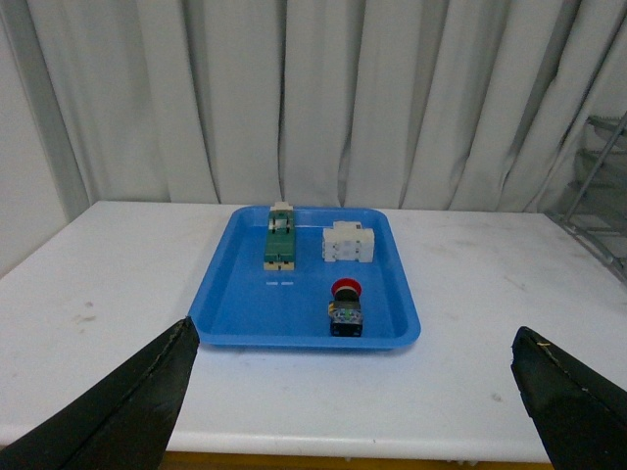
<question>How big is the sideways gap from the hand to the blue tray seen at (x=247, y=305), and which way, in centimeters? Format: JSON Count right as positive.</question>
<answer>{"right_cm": -9.3}</answer>
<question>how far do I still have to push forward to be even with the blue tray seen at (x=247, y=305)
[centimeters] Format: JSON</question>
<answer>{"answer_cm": 31.8}</answer>
